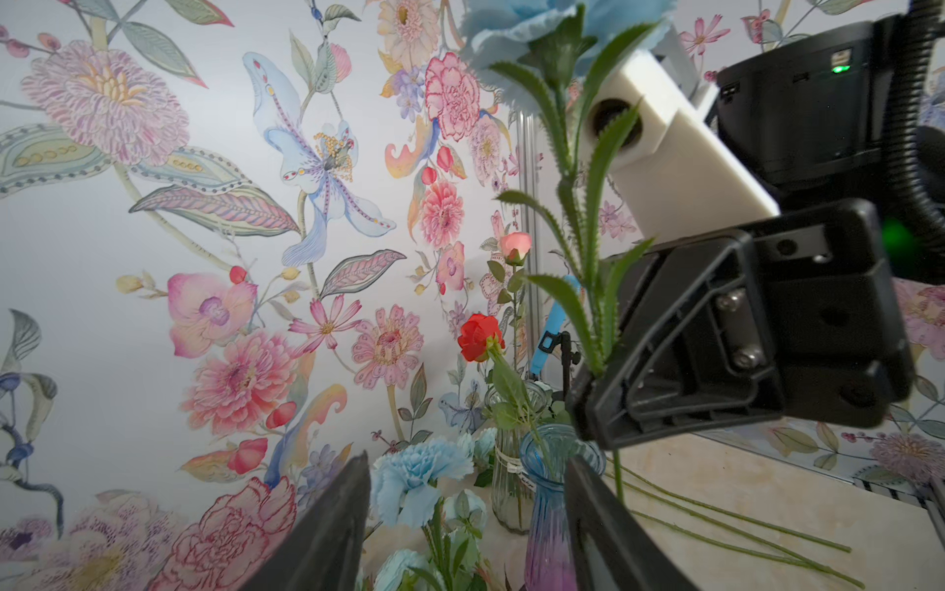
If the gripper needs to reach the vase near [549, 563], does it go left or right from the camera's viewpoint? right
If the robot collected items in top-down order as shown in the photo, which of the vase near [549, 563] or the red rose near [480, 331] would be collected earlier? the red rose
